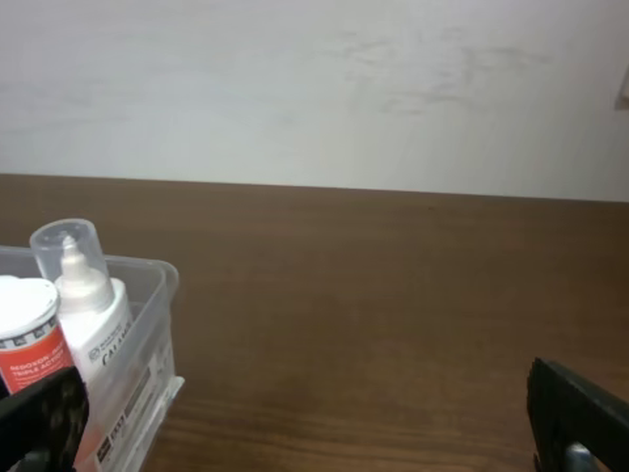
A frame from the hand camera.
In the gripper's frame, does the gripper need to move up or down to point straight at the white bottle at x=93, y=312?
Go down.

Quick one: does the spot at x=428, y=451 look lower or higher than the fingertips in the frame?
The spot at x=428, y=451 is lower in the frame.

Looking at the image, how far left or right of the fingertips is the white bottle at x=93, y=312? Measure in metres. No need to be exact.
My estimate is 0.10 m left.

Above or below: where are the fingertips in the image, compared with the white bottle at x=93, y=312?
In the image, the fingertips are below the white bottle at x=93, y=312.

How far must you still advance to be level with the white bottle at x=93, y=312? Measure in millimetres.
It's 112 mm.

